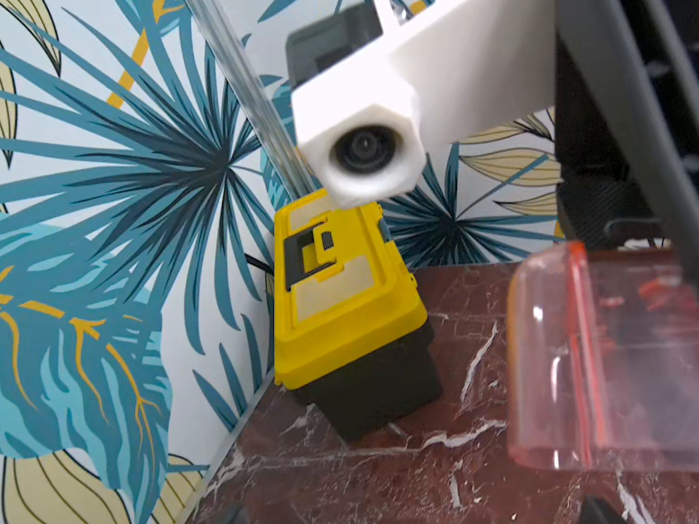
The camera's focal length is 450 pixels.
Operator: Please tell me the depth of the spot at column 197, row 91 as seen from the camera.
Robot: ~0.726 meters
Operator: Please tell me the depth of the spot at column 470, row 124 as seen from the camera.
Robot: ~0.128 meters
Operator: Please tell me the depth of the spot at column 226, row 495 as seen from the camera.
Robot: ~0.606 meters
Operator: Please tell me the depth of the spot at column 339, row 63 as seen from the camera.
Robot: ~0.123 meters
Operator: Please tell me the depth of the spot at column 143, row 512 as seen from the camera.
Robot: ~0.607 meters
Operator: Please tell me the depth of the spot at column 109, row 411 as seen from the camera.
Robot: ~0.586 meters
